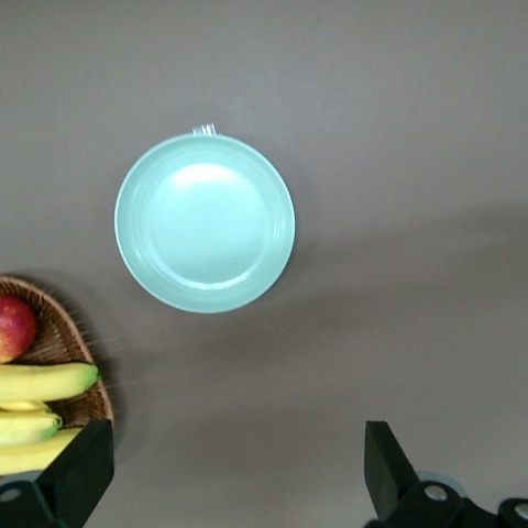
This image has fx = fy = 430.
What side-to-side motion aligns the claw with the basket near (56, 330)? I need it in cm. A rough figure will do. Spell it out. -> twenty-four centimetres left
Robot self-check: advance 70 centimetres in gripper direction; still short of the basket near (56, 330)? -> no
